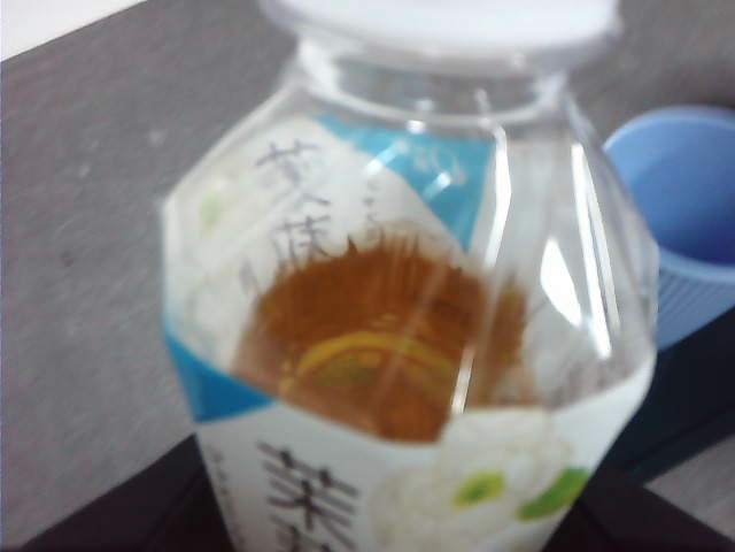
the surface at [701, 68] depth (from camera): 39.3 cm.
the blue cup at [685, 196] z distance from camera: 26.1 cm.
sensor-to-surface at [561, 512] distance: 7.6 cm.
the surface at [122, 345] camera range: 34.6 cm.
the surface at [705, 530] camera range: 6.8 cm.
